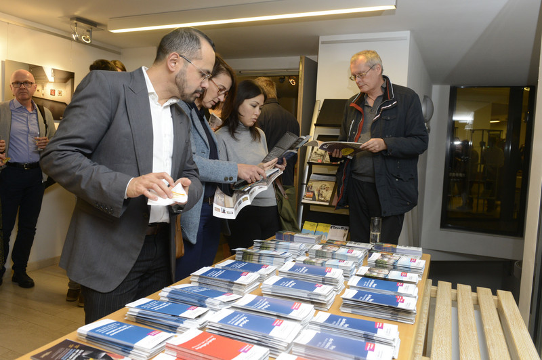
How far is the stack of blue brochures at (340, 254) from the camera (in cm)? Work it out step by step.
Edges: (310, 248), (363, 259)
Physical size: about 24.9 cm
Apparent size = sqrt((363 - 310)^2 + (259 - 248)^2) = 54 px
Focal length: about 410 px
Distance = focal length * physical size / apparent size = 410 * 24.9 / 54 = 189.1 cm
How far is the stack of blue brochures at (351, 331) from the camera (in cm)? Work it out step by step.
Edges: (317, 313), (400, 343)
Physical size: about 23.6 cm
Apparent size = sqrt((400 - 317)^2 + (343 - 313)^2) = 88 px
Distance = focal length * physical size / apparent size = 410 * 23.6 / 88 = 110.0 cm
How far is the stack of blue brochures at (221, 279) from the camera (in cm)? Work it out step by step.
Edges: (190, 275), (258, 285)
Physical size: about 24.1 cm
Apparent size = sqrt((258 - 190)^2 + (285 - 275)^2) = 69 px
Distance = focal length * physical size / apparent size = 410 * 24.1 / 69 = 143.2 cm
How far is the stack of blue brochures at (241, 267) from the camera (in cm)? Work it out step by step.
Edges: (213, 265), (275, 274)
Physical size: about 24.4 cm
Apparent size = sqrt((275 - 213)^2 + (274 - 265)^2) = 63 px
Distance = focal length * physical size / apparent size = 410 * 24.4 / 63 = 158.8 cm
